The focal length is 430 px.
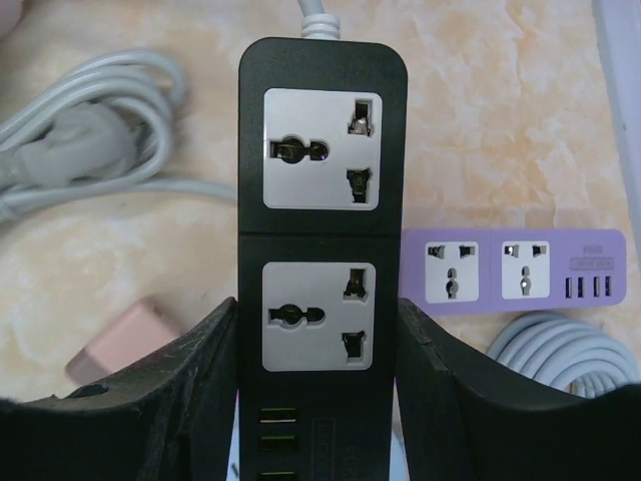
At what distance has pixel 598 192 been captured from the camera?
0.994ft

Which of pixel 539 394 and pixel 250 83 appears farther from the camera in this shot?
pixel 250 83

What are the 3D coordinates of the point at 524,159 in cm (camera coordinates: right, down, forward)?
(13.8, -5.4, 28.7)

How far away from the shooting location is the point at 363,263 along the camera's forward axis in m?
0.128

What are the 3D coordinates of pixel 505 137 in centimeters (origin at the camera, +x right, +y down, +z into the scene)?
(12.3, -6.8, 28.4)

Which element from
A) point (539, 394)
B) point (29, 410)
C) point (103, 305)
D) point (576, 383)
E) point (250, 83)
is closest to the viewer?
point (29, 410)

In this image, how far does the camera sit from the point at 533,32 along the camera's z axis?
290mm

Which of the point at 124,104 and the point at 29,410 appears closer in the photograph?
the point at 29,410

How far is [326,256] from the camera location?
0.415 ft

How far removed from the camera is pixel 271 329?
128 millimetres

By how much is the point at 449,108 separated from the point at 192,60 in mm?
156

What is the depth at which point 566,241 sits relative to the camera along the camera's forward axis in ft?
0.849

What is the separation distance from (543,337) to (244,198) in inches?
8.35

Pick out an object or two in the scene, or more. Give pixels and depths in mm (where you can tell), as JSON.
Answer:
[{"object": "black power strip", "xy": [321, 200], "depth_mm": 124}, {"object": "purple power strip", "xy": [511, 272], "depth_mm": 249}, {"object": "grey cable coil", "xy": [561, 352]}]

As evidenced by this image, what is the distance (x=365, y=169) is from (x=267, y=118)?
0.101 ft

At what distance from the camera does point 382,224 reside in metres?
0.127

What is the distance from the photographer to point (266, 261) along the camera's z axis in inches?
4.93

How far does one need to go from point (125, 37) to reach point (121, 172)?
7.9 cm
